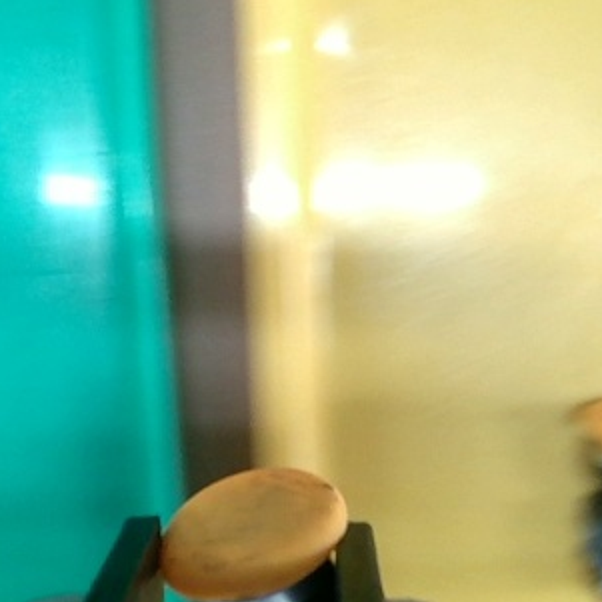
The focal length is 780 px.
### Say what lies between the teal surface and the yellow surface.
A dark greyish strip lies between the teal surface and the yellow surface.

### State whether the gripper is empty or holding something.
Holding something

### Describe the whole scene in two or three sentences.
A gripper with dark fingers holds a smooth, oval orange object at the bottom of the view. Behind it are a shiny teal surface on the left and a shiny yellow surface on the right, separated by a dark greyish strip. The background is blurry with bright light reflections, and part of another orange item shows at the right edge.

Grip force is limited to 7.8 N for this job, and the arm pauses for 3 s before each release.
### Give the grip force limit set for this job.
The grip force limit is 7.8 N.

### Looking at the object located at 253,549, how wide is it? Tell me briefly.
It's about 3.8 centimetres across.

